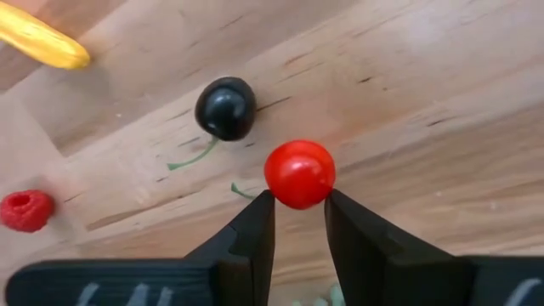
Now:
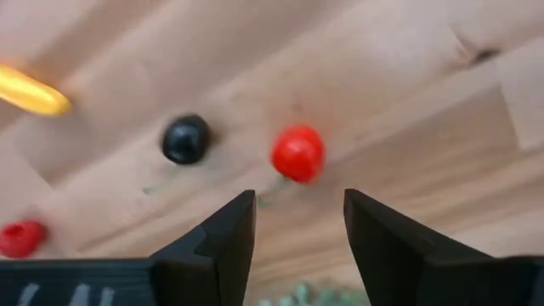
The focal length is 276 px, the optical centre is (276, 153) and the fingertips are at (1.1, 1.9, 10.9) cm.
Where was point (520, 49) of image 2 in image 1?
out of view
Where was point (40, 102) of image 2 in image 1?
[56, 53]
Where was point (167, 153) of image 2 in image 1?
[202, 122]
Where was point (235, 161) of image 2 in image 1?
[279, 140]
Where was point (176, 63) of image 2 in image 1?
[221, 15]
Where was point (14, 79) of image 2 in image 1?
[27, 23]
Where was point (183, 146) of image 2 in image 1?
[222, 116]
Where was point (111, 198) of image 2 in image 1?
[130, 172]
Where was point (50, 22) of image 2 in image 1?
out of view
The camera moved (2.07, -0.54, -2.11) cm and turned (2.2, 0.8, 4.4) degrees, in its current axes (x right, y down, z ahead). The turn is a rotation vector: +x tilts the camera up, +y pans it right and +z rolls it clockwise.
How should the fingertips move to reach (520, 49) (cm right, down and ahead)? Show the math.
Same point in image 1: out of view, so can't triangulate
Depth by eye: about 10.8 cm
Right of the camera: about 9.7 cm
Down from the camera: about -4.1 cm
Offset = (right, down, depth) - fingertips = (9.7, -4.1, 10.8) - (1.1, 1.9, 10.9) = (8.6, -6.0, -0.1) cm
Between the fingers? no
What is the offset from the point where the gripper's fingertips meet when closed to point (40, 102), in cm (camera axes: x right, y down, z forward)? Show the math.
Same point in image 1: (56, 53)
Lens distortion: small
Corrected for the turn = (56, 53) rotated by (-2.2, -0.8, -4.4) degrees = (46, 81)
Disparity in y = 81 - 102 = -21 px
Pixels from centre = 81 - 153 = -72 px
Depth = (focal length * move down - pixels from centre * move ahead) / disparity = (276 * (-0.54) - (-72) * (-2.11)) / (-21) = (-149.04 - 151.92) / (-21) = -300.96 / (-21) = 14.3 cm
Right of the camera: about -12.4 cm
Down from the camera: about -2.7 cm
Offset = (right, down, depth) - fingertips = (-12.4, -2.7, 14.3) - (1.1, 1.9, 10.9) = (-13.5, -4.6, 3.4) cm
Between the fingers? no
